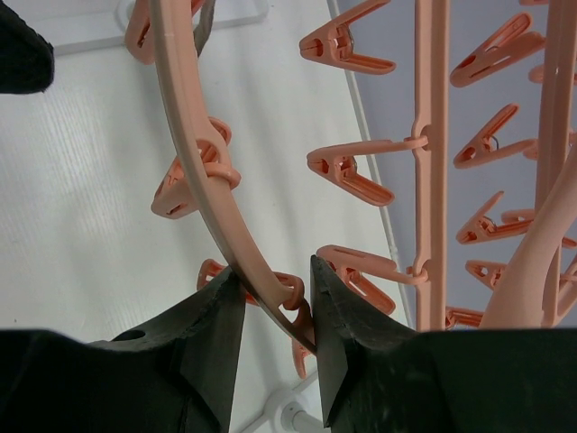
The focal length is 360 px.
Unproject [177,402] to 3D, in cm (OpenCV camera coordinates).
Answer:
(-1.9, 3.1, 6.0)

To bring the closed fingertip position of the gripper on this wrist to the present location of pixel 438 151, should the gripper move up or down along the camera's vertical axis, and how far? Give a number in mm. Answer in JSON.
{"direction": "up", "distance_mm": 49}

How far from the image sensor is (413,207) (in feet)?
1.964

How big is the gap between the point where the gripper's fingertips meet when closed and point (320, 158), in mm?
73

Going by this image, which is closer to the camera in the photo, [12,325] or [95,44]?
[12,325]

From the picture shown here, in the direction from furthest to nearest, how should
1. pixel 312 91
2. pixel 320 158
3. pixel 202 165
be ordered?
pixel 312 91 > pixel 320 158 > pixel 202 165

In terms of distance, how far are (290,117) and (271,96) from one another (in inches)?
1.65

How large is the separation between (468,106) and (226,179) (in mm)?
478

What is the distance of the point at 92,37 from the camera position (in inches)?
15.62

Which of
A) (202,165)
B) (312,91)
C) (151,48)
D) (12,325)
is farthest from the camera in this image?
(312,91)

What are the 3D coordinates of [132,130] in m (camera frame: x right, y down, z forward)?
(-0.184, -0.103, 0.412)

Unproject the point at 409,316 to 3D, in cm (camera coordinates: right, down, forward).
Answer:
(21.4, 17.3, 63.6)

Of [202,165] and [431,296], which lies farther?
[431,296]

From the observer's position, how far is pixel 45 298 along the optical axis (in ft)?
1.152

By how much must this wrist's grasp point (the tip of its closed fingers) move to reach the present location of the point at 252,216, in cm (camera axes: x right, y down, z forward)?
(-4.6, -2.3, 33.7)

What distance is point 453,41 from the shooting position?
479 mm

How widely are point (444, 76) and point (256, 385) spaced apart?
0.435 metres

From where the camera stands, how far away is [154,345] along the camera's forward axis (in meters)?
0.063

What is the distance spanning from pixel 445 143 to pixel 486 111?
0.386 meters

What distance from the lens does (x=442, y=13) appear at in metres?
0.139

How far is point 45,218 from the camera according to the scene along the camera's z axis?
35.7 centimetres

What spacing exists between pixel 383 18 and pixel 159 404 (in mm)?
630

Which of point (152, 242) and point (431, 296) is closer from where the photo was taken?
point (431, 296)

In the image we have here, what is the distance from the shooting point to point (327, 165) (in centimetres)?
19.9

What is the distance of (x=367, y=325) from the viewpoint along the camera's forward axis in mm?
78

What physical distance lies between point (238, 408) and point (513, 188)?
1.500 feet

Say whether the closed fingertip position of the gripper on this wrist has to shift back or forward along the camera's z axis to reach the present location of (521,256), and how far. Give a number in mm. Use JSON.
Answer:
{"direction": "forward", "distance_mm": 33}
